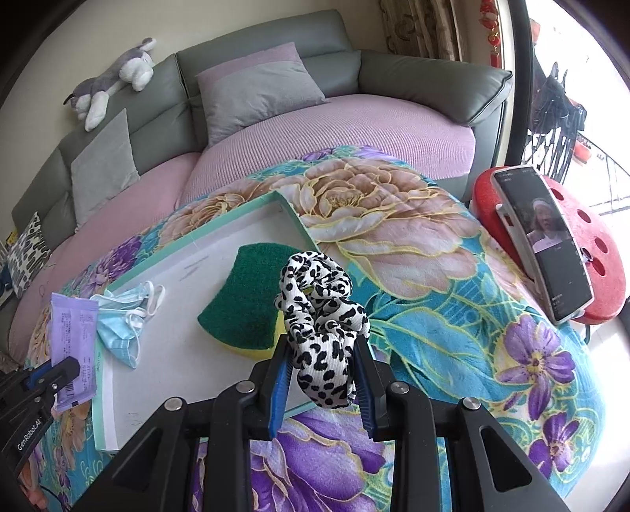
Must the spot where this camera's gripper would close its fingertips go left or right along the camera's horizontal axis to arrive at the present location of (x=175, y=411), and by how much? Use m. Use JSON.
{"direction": "left", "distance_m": 0.048}

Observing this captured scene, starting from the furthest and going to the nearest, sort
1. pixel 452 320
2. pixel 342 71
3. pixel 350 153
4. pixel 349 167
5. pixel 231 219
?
pixel 342 71, pixel 350 153, pixel 349 167, pixel 231 219, pixel 452 320

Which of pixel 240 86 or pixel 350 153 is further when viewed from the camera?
pixel 240 86

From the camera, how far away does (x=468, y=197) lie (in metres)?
0.659

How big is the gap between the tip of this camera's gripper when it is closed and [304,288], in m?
0.033

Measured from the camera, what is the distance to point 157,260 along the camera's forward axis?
265 mm

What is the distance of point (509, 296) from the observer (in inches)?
5.71

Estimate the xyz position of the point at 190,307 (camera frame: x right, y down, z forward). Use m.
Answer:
(-0.137, 0.031, 0.230)

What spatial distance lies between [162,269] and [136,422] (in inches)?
7.70

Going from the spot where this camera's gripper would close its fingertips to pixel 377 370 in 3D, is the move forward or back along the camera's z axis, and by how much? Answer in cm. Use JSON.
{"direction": "back", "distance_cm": 4.3}

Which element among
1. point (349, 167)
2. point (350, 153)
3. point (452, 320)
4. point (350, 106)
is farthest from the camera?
point (350, 106)

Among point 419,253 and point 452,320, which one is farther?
point 419,253

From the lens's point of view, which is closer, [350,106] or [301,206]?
[301,206]

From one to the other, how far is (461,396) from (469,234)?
0.495ft

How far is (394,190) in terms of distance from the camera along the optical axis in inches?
10.30

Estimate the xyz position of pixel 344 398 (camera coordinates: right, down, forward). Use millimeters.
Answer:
(12, 56, 103)

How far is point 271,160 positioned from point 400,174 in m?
0.271

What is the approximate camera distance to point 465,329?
148 millimetres

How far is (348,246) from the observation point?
0.735 feet

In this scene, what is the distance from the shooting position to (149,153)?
702mm

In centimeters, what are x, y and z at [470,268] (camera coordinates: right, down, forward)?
(12.3, -0.8, 17.0)

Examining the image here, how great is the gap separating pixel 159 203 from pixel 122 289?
0.325 m

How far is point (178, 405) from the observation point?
62 mm

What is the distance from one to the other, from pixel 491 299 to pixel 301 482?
0.189 metres

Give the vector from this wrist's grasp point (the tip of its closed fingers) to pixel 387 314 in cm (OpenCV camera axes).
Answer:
(5.0, -1.0, 4.6)

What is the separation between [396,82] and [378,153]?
1.856ft

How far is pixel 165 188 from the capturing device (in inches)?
21.26
